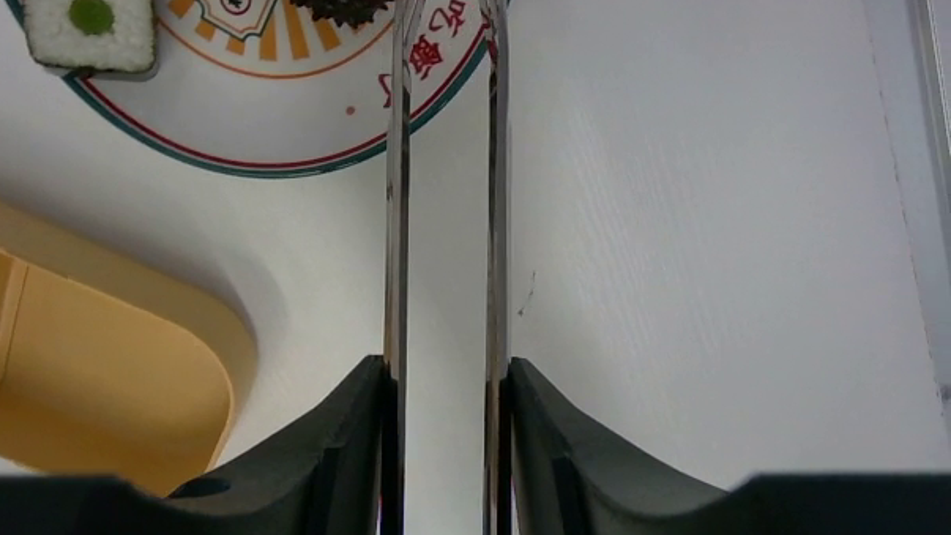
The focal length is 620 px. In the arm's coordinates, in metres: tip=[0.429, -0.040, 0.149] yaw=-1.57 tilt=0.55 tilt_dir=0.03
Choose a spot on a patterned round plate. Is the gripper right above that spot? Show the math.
Patterned round plate: at (262, 92)
Going straight down, the gripper lands at: (454, 233)
Error right in the image ≈ -0.080 m
Error up in the image ≈ 0.063 m
Image right, in the arm's axes = (cos(yaw), sin(yaw)) = (cos(-1.57), sin(-1.57)) = (0.001, -1.000)
Image up, in the arm's axes = (-sin(yaw), cos(yaw)) = (1.000, 0.001)
Move = error right × image right + error up × image up = -0.080 × (0.001, -1.000) + 0.063 × (1.000, 0.001) = (0.063, 0.080) m
Goal = tip + move = (0.429, -0.040) + (0.063, 0.080) = (0.492, 0.040) m
Length of the move = √(0.063² + 0.080²) = 0.102 m
Lined up (within 0.02 m)? 0.102 ≥ 0.02, so no
